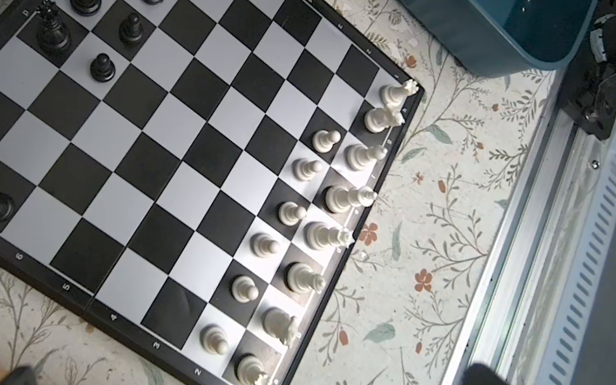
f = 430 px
closer to camera: the surface at x=412, y=358 or the surface at x=165, y=136?
Answer: the surface at x=165, y=136
farther from camera: the surface at x=52, y=143 or the surface at x=203, y=273?
Answer: the surface at x=203, y=273
How big is the depth gap between the surface at x=361, y=253 and the surface at x=127, y=123, in centimetres?
Answer: approximately 10 cm
What's the length of the vector from the surface at x=52, y=143 to the surface at x=127, y=123, in centimetres?
Answer: approximately 5 cm
Is the surface at x=249, y=177 less than 50 cm from the camera? Answer yes or no.
Answer: yes
how far the surface at x=249, y=177 from the surface at x=165, y=136
[centimetres]
Answer: approximately 6 cm
Calculate the distance from the surface at x=361, y=253 to the surface at x=203, y=273. [centimetres]
Answer: approximately 14 cm
